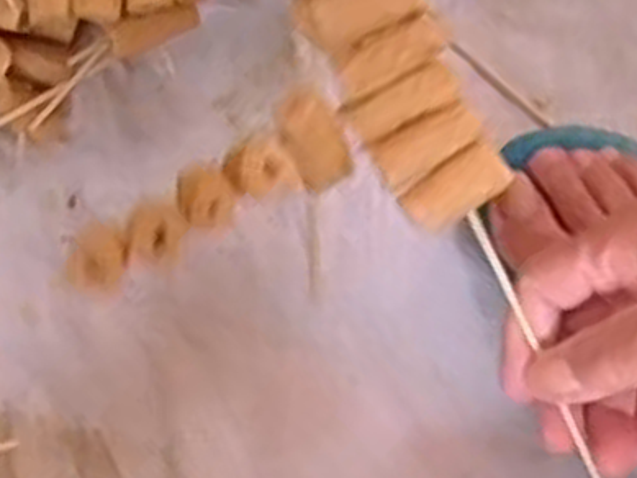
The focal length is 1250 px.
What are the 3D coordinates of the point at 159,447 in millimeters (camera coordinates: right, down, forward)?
(-66, 87, 518)

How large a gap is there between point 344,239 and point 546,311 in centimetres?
12.0

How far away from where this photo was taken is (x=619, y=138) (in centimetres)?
55.2

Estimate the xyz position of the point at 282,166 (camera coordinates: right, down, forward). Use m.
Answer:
(-0.012, -0.024, 0.412)

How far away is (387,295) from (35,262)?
15.0 centimetres

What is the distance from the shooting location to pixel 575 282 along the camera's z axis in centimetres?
43.3

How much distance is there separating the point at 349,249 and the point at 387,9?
0.15 m

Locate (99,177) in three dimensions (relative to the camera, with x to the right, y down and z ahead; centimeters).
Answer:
(-9.4, -2.6, 53.1)

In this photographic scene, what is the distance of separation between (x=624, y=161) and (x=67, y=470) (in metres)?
0.27

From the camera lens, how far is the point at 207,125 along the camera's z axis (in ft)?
1.80

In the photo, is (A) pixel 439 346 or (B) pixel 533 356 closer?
(B) pixel 533 356

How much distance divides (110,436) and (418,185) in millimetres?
178

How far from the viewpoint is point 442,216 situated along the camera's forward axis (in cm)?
43.3

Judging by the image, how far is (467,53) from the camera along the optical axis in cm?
56.1

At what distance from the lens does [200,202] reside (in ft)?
1.33

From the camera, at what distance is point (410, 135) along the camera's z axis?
1.399 feet

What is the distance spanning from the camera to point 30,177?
52.5 cm

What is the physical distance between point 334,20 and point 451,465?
0.21m

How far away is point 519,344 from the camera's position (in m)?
0.45

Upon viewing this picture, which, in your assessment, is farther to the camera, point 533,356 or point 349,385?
point 349,385
